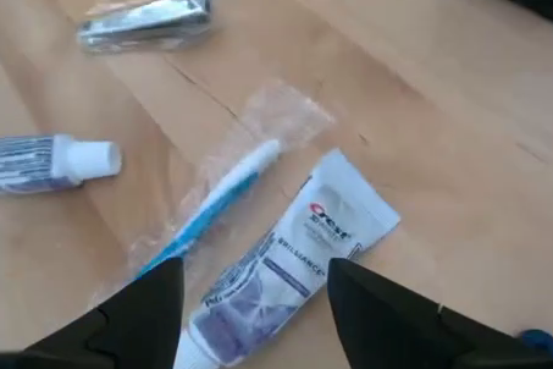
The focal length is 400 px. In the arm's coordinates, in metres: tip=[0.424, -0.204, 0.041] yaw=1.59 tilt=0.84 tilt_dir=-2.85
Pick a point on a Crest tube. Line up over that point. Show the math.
Crest tube: pixel (287, 268)
Going straight down, the gripper lands at: (273, 296)
Gap right in the image ≈ 0.005 m
Gap up in the image ≈ 0.009 m
Image right, in the arm's axes = (cos(yaw), sin(yaw)) = (cos(1.59), sin(1.59)) = (-0.019, 1.000)
Image up, in the arm's axes = (-sin(yaw), cos(yaw)) = (-1.000, -0.019)
Move = gap right × image right + gap up × image up = 0.005 × (-0.019, 1.000) + 0.009 × (-1.000, -0.019) = (-0.009, 0.005) m
Goal = tip + move = (0.424, -0.204) + (-0.009, 0.005) = (0.415, -0.199) m
Length of the move = √((-0.009)² + 0.005²) = 0.010 m
Already lined up (within 0.02 m)? 0.010 < 0.02, so yes
